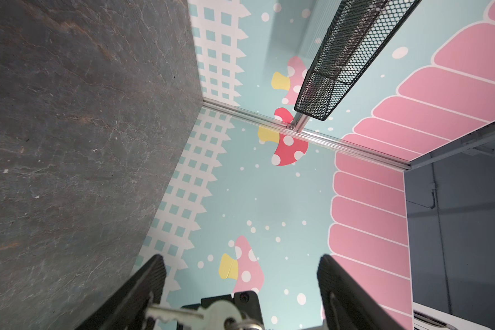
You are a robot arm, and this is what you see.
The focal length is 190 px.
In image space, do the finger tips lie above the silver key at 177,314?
yes
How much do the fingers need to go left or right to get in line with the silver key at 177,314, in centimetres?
left by 2.5
